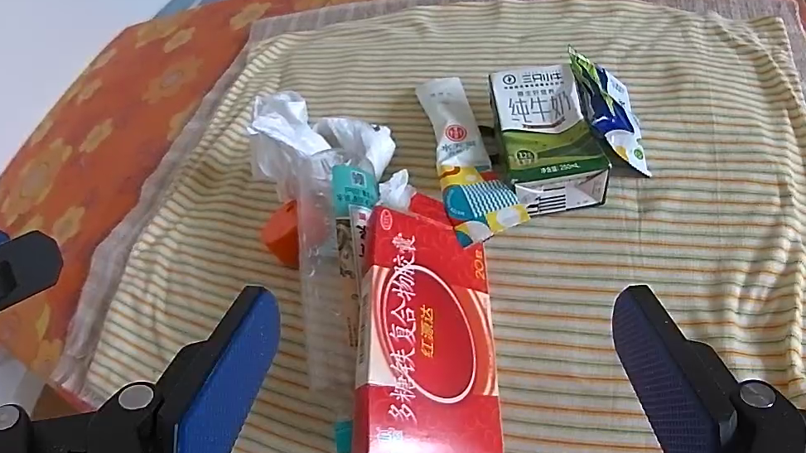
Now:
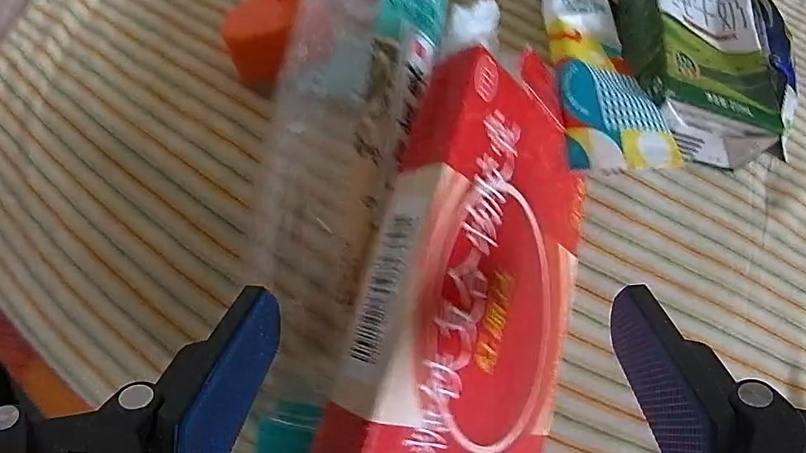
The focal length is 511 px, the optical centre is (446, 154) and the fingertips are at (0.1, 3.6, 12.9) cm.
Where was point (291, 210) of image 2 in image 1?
[321, 315]
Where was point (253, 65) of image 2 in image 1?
[285, 254]
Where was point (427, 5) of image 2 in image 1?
[360, 191]
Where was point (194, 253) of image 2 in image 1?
[281, 365]
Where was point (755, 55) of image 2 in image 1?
[580, 124]
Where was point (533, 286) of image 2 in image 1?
[451, 312]
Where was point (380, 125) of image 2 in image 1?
[349, 259]
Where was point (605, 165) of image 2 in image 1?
[481, 238]
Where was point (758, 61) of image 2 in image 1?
[583, 127]
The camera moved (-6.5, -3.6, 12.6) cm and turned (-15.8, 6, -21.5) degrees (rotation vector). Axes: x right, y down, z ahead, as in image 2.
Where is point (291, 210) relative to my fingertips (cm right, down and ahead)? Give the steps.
Same point in image 1: (321, 315)
Lens distortion: too large to triangulate
Depth ≈ 14.0 cm
Right of the camera ≈ -4.4 cm
Down from the camera ≈ 1.6 cm
Offset = (right, down, depth) − fingertips = (-4.4, 1.6, 14.0) − (0.1, 3.6, 12.9) = (-4.5, -2.0, 1.1) cm
Would the fingertips close on that exact spot? no
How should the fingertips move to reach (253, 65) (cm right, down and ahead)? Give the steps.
Same point in image 1: (285, 254)
Lens distortion: too large to triangulate
Depth ≈ 19.3 cm
Right of the camera ≈ -7.8 cm
Down from the camera ≈ -3.6 cm
Offset = (right, down, depth) − fingertips = (-7.8, -3.6, 19.3) − (0.1, 3.6, 12.9) = (-7.9, -7.2, 6.4) cm
Would the fingertips close on that exact spot? no
